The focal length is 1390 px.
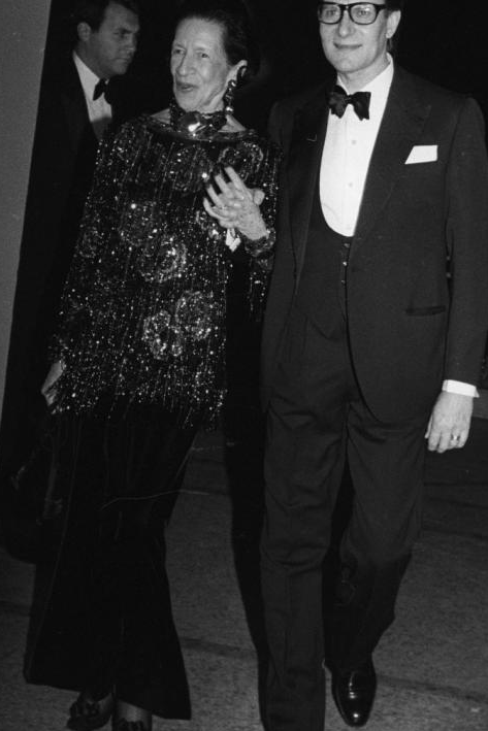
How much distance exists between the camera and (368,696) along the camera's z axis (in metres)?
3.45

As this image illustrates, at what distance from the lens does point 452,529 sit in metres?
5.36

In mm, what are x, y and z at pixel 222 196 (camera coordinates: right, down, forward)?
(-44, -343, 2812)

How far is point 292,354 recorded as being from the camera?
10.0 ft

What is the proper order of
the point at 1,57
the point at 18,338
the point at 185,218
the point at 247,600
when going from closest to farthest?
the point at 185,218 → the point at 1,57 → the point at 247,600 → the point at 18,338

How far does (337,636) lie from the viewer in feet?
11.2

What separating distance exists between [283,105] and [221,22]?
42cm

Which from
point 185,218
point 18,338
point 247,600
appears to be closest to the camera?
point 185,218

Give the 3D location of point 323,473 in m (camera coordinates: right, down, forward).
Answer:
(0.18, 0.24, 3.10)

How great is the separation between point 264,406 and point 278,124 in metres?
0.65

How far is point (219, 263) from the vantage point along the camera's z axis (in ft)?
9.60

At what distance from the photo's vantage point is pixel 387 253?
117 inches

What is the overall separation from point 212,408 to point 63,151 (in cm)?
154

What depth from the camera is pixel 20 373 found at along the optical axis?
504cm

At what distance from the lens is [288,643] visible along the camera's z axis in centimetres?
303

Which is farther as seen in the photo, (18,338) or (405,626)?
(18,338)

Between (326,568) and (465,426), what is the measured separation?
1520mm

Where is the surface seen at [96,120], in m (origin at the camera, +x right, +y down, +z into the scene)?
(-0.44, -0.73, 4.09)

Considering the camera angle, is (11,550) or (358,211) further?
(11,550)

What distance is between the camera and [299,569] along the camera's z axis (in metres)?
3.07

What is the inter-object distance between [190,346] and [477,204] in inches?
27.2

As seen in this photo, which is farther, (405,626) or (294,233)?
(405,626)

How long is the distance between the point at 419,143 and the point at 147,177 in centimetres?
59
